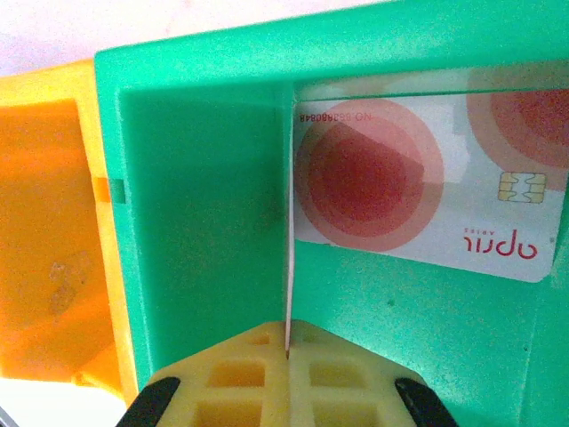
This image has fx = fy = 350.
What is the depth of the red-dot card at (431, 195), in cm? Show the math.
True span ≈ 5.5 cm
Edge pixels: (431, 95), (431, 262)
Apparent span = 262 - 95 = 167 px
Depth = focal length * true span / apparent span = 350 * 5.5 / 167 = 11.5 cm
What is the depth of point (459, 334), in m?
0.126
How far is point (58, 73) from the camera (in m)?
0.096
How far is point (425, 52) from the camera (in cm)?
5.1
